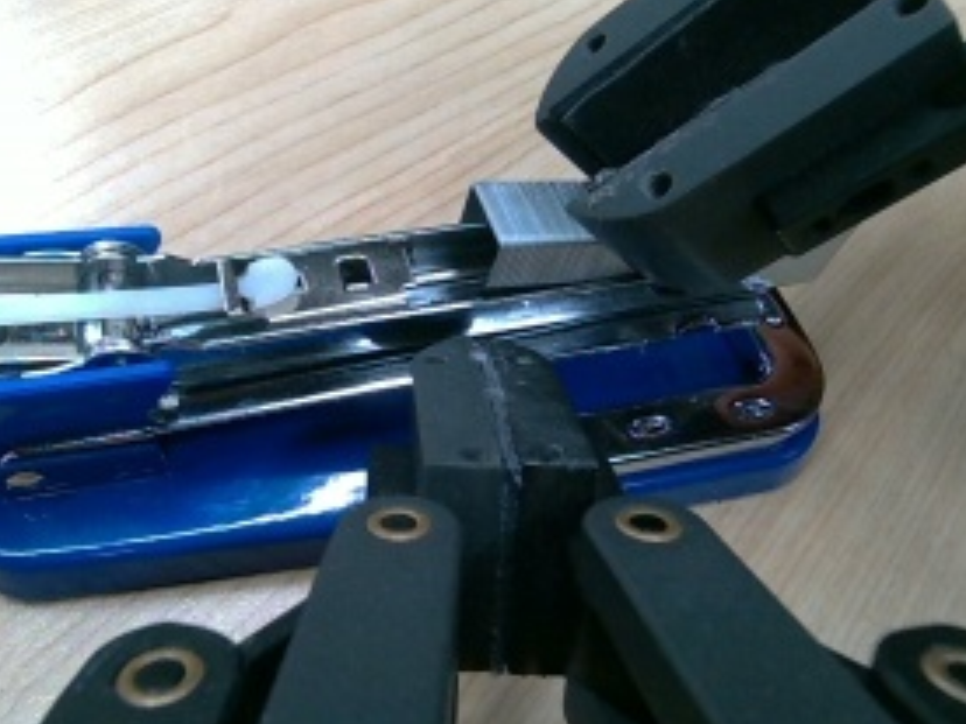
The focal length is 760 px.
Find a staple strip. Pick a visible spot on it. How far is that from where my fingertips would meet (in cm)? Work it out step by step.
Where the fingertips would meet: at (466, 409), depth ~ 11.2 cm
Staple strip: at (530, 222), depth ~ 10.1 cm
Forward = object depth - fingertip depth = 10.1 - 11.2 = -1.1 cm
Right of the fingertips ~ 0.8 cm
Down from the fingertips ~ -2.5 cm
Straight-line distance = sqrt(forward**2 + right**2 + down**2) = sqrt((-1.1)**2 + 0.8**2 + (-2.5)**2) = 2.8 cm
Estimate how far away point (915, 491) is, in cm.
13.1
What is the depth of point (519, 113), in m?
0.18
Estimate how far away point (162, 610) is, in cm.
10.6
